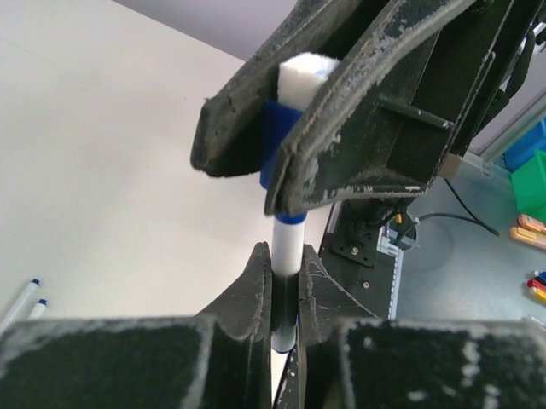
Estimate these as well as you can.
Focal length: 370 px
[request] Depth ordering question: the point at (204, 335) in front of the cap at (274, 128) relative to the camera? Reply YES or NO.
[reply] YES
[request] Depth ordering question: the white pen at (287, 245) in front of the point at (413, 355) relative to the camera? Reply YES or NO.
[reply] NO
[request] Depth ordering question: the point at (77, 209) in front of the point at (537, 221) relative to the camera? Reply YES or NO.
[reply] YES
